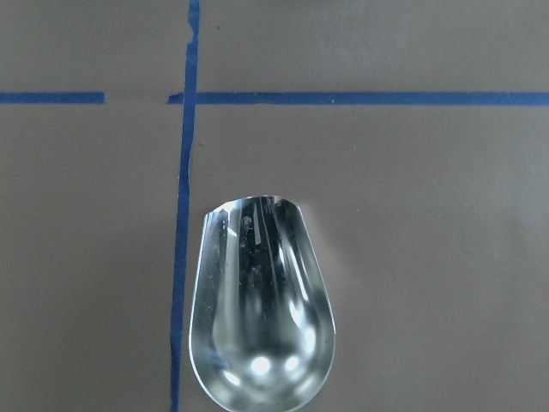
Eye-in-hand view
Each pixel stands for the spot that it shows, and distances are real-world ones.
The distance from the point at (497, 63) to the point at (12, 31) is 15.6 inches.
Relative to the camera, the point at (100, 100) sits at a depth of 12.9 inches.
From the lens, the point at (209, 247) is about 12.0 inches away.
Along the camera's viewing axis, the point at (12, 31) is 13.3 inches out.
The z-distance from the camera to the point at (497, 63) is 11.6 inches.
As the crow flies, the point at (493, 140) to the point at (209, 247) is 9.0 inches.
